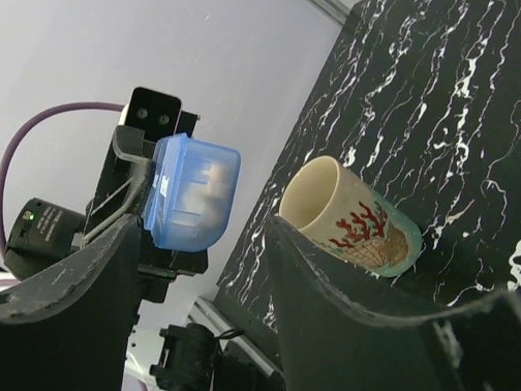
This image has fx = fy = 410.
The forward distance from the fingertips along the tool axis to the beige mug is 130 mm.
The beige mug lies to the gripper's right.
